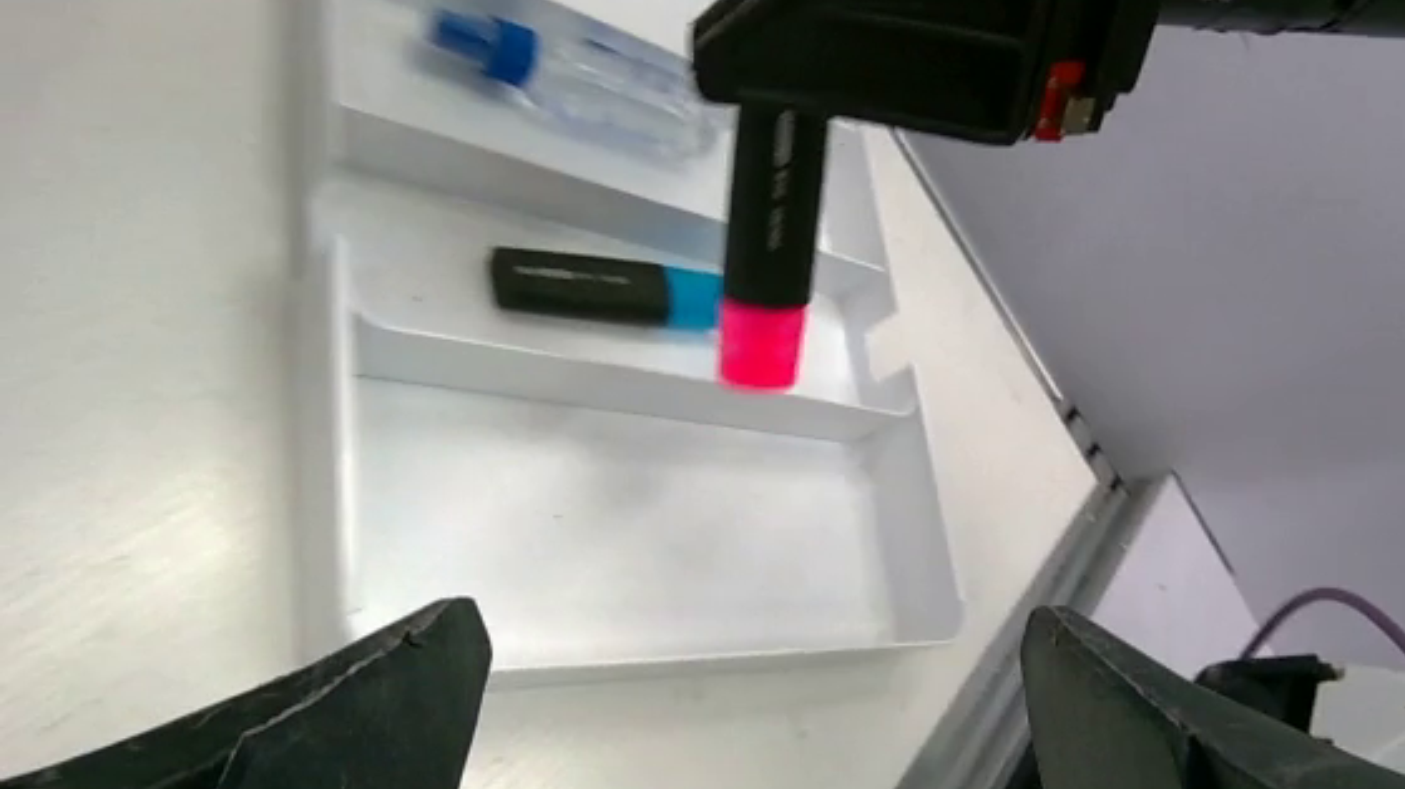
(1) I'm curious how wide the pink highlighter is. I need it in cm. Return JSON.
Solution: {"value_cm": 2.5}
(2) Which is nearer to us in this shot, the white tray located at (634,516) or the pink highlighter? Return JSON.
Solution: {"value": "pink highlighter"}
